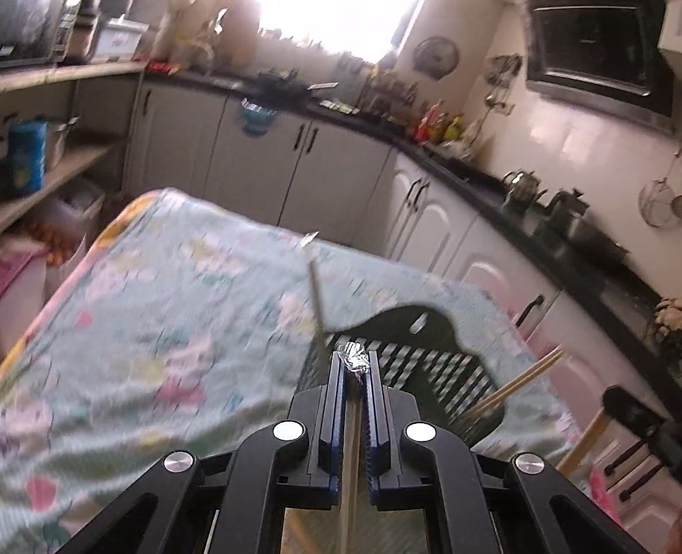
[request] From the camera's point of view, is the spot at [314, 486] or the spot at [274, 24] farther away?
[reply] spot at [274, 24]
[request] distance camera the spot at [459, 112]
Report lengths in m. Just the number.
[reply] 2.06
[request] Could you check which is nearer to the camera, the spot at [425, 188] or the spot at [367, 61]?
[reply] spot at [425, 188]
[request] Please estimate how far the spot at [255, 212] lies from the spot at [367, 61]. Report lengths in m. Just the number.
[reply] 1.19
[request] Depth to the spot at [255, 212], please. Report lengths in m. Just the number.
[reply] 1.72
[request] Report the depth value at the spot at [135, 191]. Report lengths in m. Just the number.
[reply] 1.50
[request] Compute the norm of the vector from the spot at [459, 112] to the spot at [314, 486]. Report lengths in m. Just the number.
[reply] 2.44
